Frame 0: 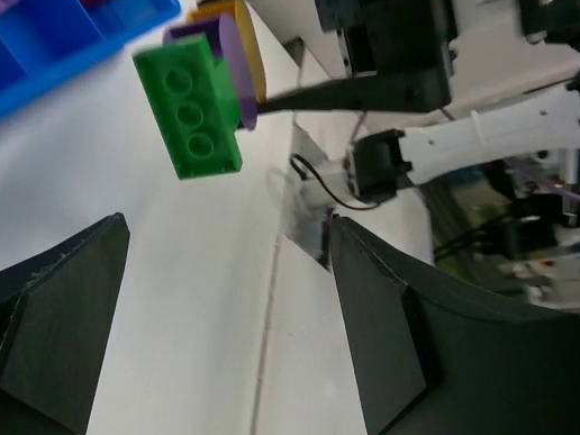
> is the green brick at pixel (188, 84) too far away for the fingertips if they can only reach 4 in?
no
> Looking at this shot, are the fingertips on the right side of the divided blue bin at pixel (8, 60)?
yes
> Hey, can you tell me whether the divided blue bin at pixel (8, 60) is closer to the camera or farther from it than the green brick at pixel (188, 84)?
farther
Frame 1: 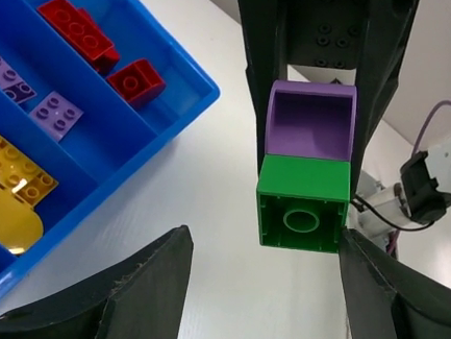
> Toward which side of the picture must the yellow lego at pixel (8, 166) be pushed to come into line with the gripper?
right
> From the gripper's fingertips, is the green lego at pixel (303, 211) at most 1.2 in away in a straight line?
yes
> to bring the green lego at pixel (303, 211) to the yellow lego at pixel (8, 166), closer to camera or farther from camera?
farther
